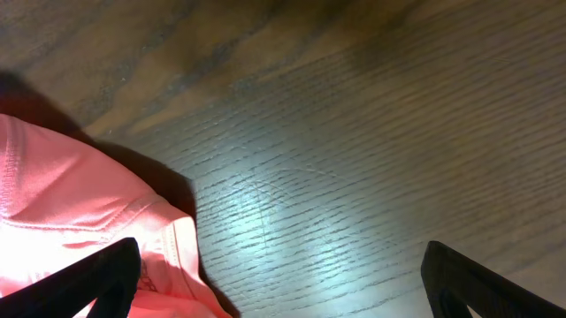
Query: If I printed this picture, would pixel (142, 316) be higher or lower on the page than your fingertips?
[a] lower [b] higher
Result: a
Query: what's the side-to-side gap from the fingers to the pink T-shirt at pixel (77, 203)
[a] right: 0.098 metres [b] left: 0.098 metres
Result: b
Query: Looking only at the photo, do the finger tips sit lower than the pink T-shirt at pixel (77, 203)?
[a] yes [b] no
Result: a
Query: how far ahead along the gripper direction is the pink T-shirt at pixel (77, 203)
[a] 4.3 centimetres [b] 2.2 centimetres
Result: a
